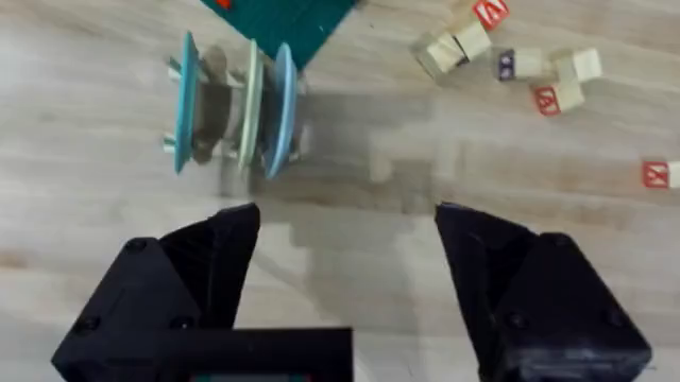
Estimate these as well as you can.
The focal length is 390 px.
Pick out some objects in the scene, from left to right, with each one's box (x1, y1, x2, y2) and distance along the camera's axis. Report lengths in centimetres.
light blue plate: [174, 32, 199, 174], 28.5 cm
dark green cloth: [201, 0, 357, 70], 38.5 cm
pale green plate: [238, 40, 264, 171], 28.5 cm
wooden letter block: [414, 32, 466, 79], 38.3 cm
wooden letter block: [454, 20, 492, 60], 38.8 cm
wooden letter block: [498, 49, 551, 82], 39.8 cm
wooden letter block: [533, 82, 584, 116], 41.1 cm
wooden letter block: [551, 49, 602, 83], 40.9 cm
wooden letter block: [642, 161, 670, 189], 45.2 cm

